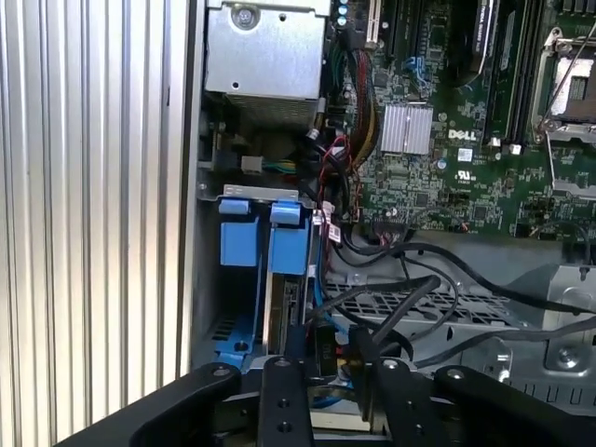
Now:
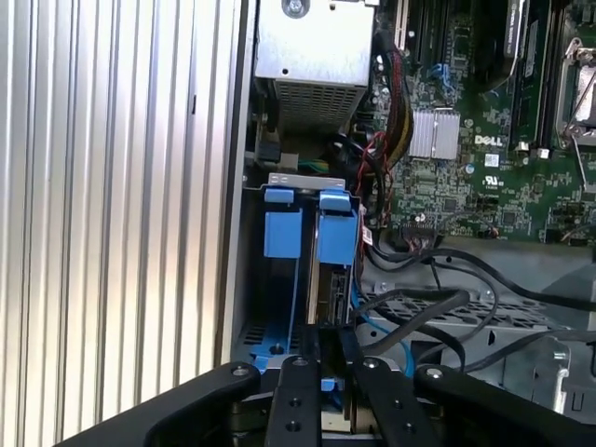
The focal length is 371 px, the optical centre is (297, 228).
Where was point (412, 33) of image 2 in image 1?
[385, 25]
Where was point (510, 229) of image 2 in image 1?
[481, 223]
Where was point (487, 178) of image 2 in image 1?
[460, 173]
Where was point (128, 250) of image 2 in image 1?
[109, 243]
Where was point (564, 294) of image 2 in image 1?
[525, 291]
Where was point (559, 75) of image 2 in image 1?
[536, 67]
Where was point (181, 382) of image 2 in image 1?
[163, 366]
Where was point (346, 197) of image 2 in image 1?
[297, 210]
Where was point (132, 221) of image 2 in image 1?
[111, 214]
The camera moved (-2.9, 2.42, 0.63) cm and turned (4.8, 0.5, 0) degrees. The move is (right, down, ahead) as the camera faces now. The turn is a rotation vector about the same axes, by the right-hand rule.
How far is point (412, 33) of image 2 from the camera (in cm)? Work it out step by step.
Match in image 1: (385, 25)
Lens distortion: small
Corrected for the turn = (385, 25) rotated by (-4.8, -0.5, 0) degrees = (378, 64)
Parallax in x = 378 - 412 = -34 px
Pixels from centre = 378 - 297 = 81 px
Depth = (focal length · move right - pixels from centre · move ahead) / parallax = (371 · (-2.9) - 81 · 0.63) / (-34) = (-1075.9 - 51.03) / (-34) = -1126.93 / (-34) = 33.1 cm
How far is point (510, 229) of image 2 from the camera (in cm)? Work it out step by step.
Match in image 1: (481, 223)
Lens distortion: small
Corrected for the turn = (481, 223) rotated by (-4.8, -0.5, 0) degrees = (477, 254)
Parallax in x = 477 - 510 = -33 px
Pixels from centre = 477 - 297 = 180 px
Depth = (focal length · move right - pixels from centre · move ahead) / parallax = (371 · (-2.9) - 180 · 0.63) / (-33) = (-1075.9 - 113.4) / (-33) = -1189.3 / (-33) = 36.0 cm
